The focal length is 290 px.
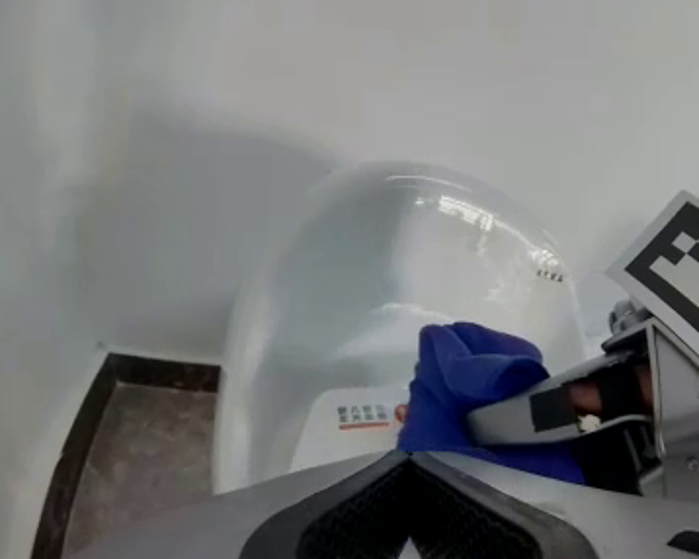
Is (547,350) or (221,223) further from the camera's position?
(221,223)

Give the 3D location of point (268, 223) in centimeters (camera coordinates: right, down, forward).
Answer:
(-14.8, -10.2, 54.1)

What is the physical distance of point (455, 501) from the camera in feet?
0.220

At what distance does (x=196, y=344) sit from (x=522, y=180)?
81.4 centimetres

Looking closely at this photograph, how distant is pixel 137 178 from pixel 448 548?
622 millimetres

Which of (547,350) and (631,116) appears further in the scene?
(631,116)

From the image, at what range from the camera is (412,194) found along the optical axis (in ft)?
0.779

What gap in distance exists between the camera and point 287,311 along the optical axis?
19.9 centimetres

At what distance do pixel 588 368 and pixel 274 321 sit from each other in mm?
185

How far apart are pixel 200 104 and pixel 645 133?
104.9 centimetres

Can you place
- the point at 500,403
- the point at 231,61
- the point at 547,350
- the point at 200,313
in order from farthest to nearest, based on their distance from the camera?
1. the point at 200,313
2. the point at 231,61
3. the point at 547,350
4. the point at 500,403

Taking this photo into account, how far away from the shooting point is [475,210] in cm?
26.2

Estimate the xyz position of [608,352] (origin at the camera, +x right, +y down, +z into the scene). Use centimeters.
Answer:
(12.3, 3.4, 10.6)

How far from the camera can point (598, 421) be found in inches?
3.98

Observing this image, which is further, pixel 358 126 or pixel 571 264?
pixel 571 264

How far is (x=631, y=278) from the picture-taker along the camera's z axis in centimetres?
9.7

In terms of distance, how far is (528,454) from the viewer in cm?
12.6

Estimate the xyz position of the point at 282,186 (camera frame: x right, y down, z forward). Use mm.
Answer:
(-120, -163, 516)

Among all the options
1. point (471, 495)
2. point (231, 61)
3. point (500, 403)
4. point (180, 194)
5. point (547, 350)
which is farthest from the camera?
point (180, 194)

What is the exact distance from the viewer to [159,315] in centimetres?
59.1

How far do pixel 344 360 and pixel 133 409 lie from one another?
65.9 cm

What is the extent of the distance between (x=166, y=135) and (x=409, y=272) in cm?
46.7

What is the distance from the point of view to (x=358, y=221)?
0.223 meters
